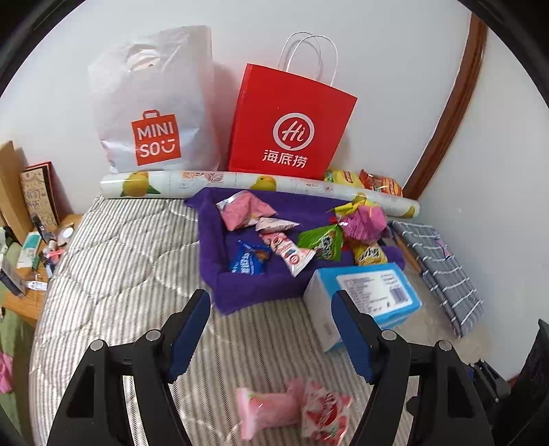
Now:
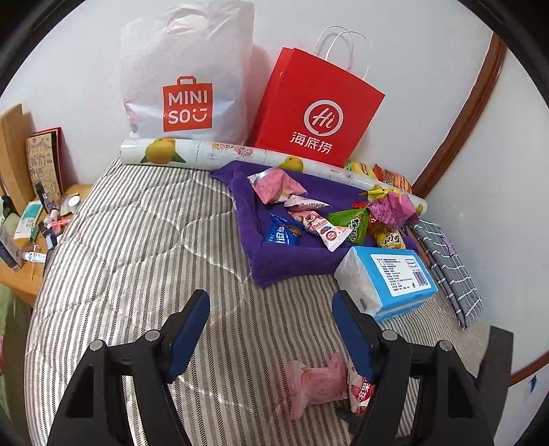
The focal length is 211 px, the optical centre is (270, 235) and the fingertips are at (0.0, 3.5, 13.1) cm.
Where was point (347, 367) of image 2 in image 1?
[305, 393]
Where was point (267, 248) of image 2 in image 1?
[225, 279]
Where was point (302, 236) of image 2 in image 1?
[270, 259]
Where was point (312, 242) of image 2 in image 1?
[279, 265]
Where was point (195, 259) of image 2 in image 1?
[164, 290]
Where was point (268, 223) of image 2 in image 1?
[235, 249]
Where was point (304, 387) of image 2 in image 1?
[251, 413]
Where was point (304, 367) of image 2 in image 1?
[251, 394]
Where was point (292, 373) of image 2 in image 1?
[241, 399]
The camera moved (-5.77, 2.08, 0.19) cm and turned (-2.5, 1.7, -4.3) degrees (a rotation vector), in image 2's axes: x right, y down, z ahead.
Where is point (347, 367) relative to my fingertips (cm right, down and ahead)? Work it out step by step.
Same point in image 1: (305, 393)
Lens distortion: too large to triangulate
Estimated depth ≈ 16.9 cm
Right of the camera ≈ 7.6 cm
Down from the camera ≈ 13.0 cm
Offset = (right, down, depth) - fingertips = (7.6, 13.0, 16.9) - (0.0, 3.5, 13.1) = (7.6, 9.5, 3.8) cm
Would closing now pinch that exact spot? no
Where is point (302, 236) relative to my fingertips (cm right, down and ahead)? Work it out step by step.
Same point in image 1: (270, 259)
Lens distortion: small
With the camera's turn undone = (270, 259) rotated by (2.5, -1.7, 4.3) degrees = (262, 249)
Shift in x = 262 - 302 = -40 px
Pixels from centre = 262 - 270 = -8 px
Depth = (focal length · move right - pixels from centre · move ahead) / shift = (211 · (-5.77) - (-8) · 0.19) / (-40) = (-1217.47 - (-1.52)) / (-40) = -1215.95 / (-40) = 30.4 cm
Right of the camera = (x - centre x) · depth / focal length = (302 - 270) · 30.4 / 211 = 4.6 cm
Down from the camera = (y - centre y) · depth / focal length = (236 - 235) · 30.4 / 211 = 0.1 cm
Offset = (right, down, depth) - fingertips = (4.6, 0.1, 30.4) - (0.0, 3.5, 13.1) = (4.6, -3.4, 17.3) cm
Would closing now pinch that exact spot? no
